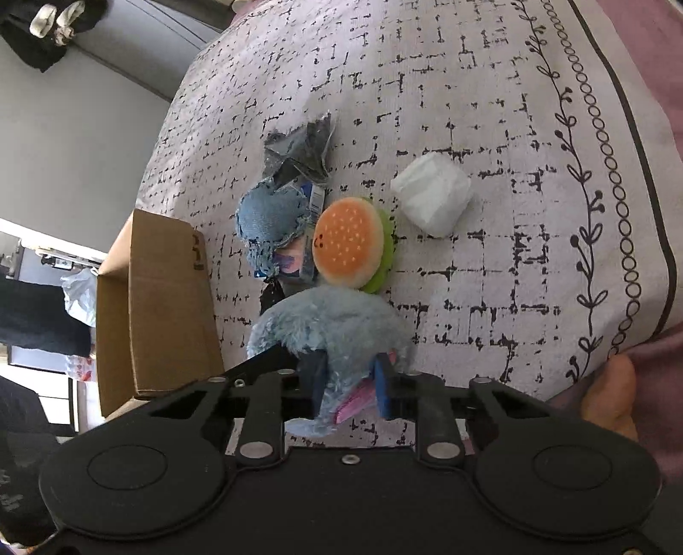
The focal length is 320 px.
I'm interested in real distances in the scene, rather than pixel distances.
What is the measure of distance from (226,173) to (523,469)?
39.0 centimetres

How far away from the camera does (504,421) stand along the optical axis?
63 millimetres

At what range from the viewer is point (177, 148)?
46.8 centimetres

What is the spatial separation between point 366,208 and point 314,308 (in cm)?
7.6

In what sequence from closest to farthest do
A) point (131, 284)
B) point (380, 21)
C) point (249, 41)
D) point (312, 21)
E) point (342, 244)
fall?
point (342, 244)
point (131, 284)
point (380, 21)
point (312, 21)
point (249, 41)

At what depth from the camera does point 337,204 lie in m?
0.201

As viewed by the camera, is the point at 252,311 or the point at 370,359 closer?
the point at 370,359

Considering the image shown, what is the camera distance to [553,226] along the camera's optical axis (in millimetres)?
159

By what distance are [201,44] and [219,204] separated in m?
1.307

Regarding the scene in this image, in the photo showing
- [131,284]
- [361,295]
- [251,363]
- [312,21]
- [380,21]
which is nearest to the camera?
[251,363]

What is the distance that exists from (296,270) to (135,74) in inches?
70.90

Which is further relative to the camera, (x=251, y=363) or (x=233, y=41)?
(x=233, y=41)

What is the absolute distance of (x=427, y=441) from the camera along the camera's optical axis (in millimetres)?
60

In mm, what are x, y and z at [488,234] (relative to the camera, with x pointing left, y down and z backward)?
(-84, -29, -179)

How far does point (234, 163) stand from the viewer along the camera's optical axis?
33.9 centimetres

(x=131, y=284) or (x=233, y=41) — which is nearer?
(x=131, y=284)

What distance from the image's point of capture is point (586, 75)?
0.154m

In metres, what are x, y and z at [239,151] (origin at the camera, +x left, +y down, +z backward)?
(0.132, -0.154, -0.339)

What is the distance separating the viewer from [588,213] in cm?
14.8

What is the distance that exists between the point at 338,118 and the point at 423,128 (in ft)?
0.274

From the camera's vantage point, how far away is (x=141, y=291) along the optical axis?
245mm

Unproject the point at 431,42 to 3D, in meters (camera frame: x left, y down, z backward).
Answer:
(-0.074, -0.218, -0.223)

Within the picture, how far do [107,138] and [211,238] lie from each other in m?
1.436
